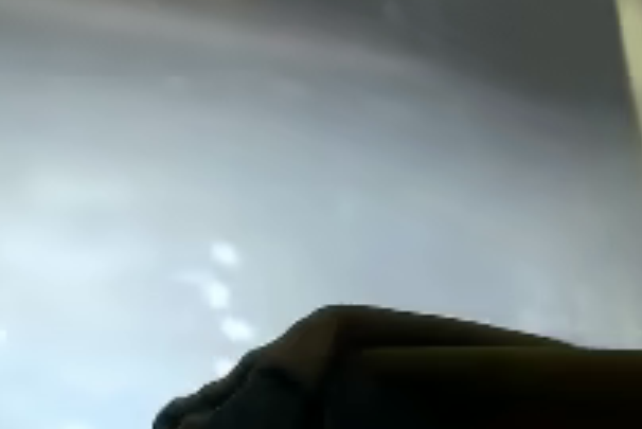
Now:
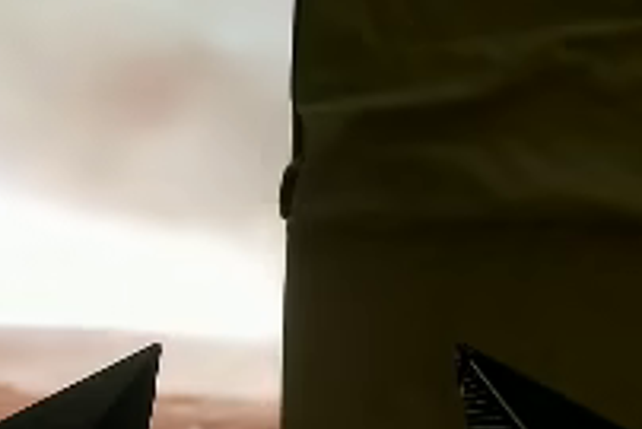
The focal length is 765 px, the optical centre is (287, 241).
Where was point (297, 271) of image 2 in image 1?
out of view
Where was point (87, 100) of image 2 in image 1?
out of view
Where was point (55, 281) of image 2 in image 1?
out of view
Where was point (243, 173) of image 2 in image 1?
out of view
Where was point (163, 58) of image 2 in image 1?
out of view
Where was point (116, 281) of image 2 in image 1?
out of view
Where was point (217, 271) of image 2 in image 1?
out of view
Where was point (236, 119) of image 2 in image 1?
out of view
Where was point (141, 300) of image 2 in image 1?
out of view
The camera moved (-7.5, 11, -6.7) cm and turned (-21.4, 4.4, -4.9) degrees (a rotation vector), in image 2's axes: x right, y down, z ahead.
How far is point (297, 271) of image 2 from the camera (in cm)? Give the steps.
Match in image 1: out of view, so can't triangulate
Estimated depth ~ 36.3 cm
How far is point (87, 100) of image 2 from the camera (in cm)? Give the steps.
Match in image 1: out of view, so can't triangulate
Estimated depth ~ 33.4 cm
